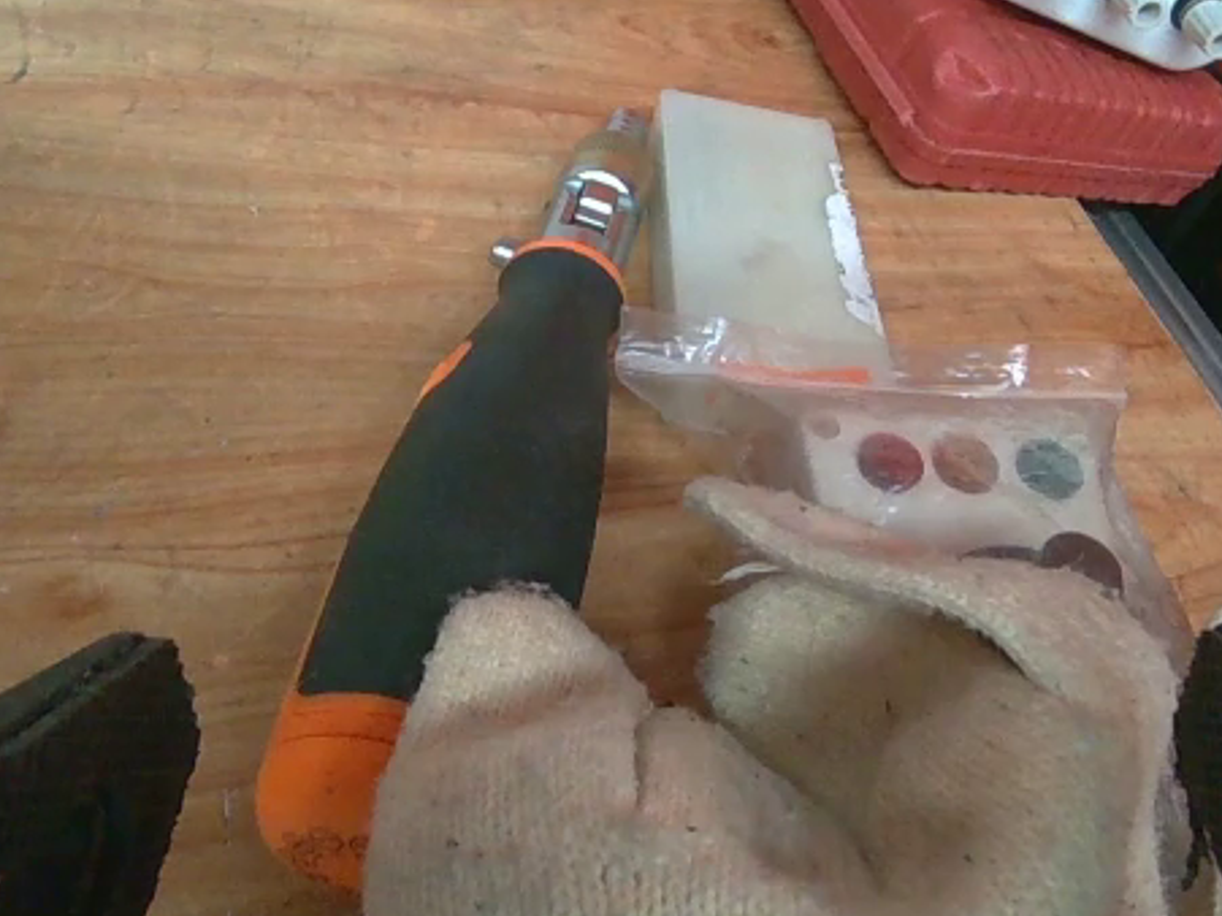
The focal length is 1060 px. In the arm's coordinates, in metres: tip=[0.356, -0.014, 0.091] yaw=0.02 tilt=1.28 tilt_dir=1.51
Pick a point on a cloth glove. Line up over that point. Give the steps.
Cloth glove: pixel (765, 784)
Spot straight below the gripper: (644, 748)
Gap right in the picture ≈ 0.014 m
Gap up in the picture ≈ -0.001 m
Picture right, in the arm's axes = (cos(yaw), sin(yaw)) = (cos(0.02), sin(0.02)) = (1.000, 0.020)
Picture up, in the arm's axes = (-sin(yaw), cos(yaw)) = (-0.020, 1.000)
Move = gap right × picture right + gap up × picture up = 0.014 × (1.000, 0.020) + (-0.001) × (-0.020, 1.000) = (0.014, -0.001) m
Target = tip + move = (0.356, -0.014) + (0.014, -0.001) = (0.370, -0.015) m
Length of the move = √(0.014² + (-0.001)²) = 0.014 m
Lined up already (within 0.02 m)? 0.014 < 0.02, so yes
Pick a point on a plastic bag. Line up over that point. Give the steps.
Plastic bag: pixel (955, 448)
Spot straight below the gripper: (644, 748)
Gap right in the picture ≈ 0.059 m
Gap up in the picture ≈ 0.071 m
Picture right, in the arm's axes = (cos(yaw), sin(yaw)) = (cos(0.02), sin(0.02)) = (1.000, 0.020)
Picture up, in the arm's axes = (-sin(yaw), cos(yaw)) = (-0.020, 1.000)
Move = gap right × picture right + gap up × picture up = 0.059 × (1.000, 0.020) + 0.071 × (-0.020, 1.000) = (0.058, 0.072) m
Target = tip + move = (0.356, -0.014) + (0.058, 0.072) = (0.414, 0.058) m
Length of the move = √(0.058² + 0.072²) = 0.092 m
Lined up already (within 0.02 m)? 0.092 ≥ 0.02, so no
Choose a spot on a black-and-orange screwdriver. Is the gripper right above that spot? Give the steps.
Black-and-orange screwdriver: pixel (480, 489)
Spot straight below the gripper: (644, 748)
Gap right in the picture ≈ -0.020 m
Gap up in the picture ≈ 0.048 m
Picture right, in the arm's axes = (cos(yaw), sin(yaw)) = (cos(0.02), sin(0.02)) = (1.000, 0.020)
Picture up, in the arm's axes = (-sin(yaw), cos(yaw)) = (-0.020, 1.000)
Move = gap right × picture right + gap up × picture up = -0.020 × (1.000, 0.020) + 0.048 × (-0.020, 1.000) = (-0.021, 0.048) m
Target = tip + move = (0.356, -0.014) + (-0.021, 0.048) = (0.335, 0.034) m
Length of the move = √((-0.021)² + 0.048²) = 0.052 m
Lined up (within 0.02 m)? 0.052 ≥ 0.02, so no
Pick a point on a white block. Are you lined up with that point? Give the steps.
White block: pixel (751, 215)
Spot straight below the gripper: (644, 748)
Gap right in the picture ≈ 0.031 m
Gap up in the picture ≈ 0.148 m
Picture right, in the arm's axes = (cos(yaw), sin(yaw)) = (cos(0.02), sin(0.02)) = (1.000, 0.020)
Picture up, in the arm's axes = (-sin(yaw), cos(yaw)) = (-0.020, 1.000)
Move = gap right × picture right + gap up × picture up = 0.031 × (1.000, 0.020) + 0.148 × (-0.020, 1.000) = (0.028, 0.149) m
Target = tip + move = (0.356, -0.014) + (0.028, 0.149) = (0.384, 0.135) m
Length of the move = √(0.028² + 0.149²) = 0.152 m
Lined up (within 0.02 m)? 0.152 ≥ 0.02, so no
